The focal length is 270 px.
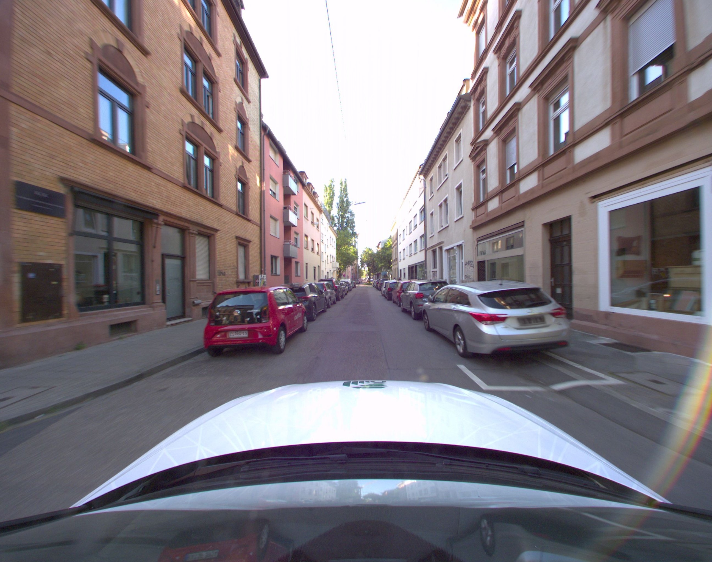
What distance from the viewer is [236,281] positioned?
1324 cm

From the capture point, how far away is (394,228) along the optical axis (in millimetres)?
50700

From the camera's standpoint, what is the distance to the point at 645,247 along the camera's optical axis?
627 cm

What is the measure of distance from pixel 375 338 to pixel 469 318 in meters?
2.64

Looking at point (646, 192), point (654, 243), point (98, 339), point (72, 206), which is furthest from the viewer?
point (654, 243)

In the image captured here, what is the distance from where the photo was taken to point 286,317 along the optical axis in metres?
6.36

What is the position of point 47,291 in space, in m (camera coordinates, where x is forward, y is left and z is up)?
(5.28, 6.20, -0.23)

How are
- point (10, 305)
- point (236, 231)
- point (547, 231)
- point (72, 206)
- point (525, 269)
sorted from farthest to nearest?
point (236, 231) → point (525, 269) → point (547, 231) → point (72, 206) → point (10, 305)

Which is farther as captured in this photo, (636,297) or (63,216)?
(636,297)

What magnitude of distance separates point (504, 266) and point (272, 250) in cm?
1413

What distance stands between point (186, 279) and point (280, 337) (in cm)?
612

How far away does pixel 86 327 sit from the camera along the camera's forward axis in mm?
5956

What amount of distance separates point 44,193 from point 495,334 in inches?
352

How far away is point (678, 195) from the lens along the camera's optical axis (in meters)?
4.74

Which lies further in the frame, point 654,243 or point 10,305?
point 654,243

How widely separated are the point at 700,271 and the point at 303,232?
1020 inches

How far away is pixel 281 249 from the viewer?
20270 mm

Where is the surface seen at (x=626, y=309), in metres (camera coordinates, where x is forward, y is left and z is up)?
(5.73, -5.73, -0.65)

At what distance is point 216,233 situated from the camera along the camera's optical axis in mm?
11456

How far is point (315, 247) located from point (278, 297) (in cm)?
2828

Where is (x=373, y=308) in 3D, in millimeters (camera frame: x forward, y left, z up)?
(14343, -660, -1533)

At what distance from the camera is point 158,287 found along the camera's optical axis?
8.19 metres

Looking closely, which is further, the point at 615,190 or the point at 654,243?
the point at 654,243
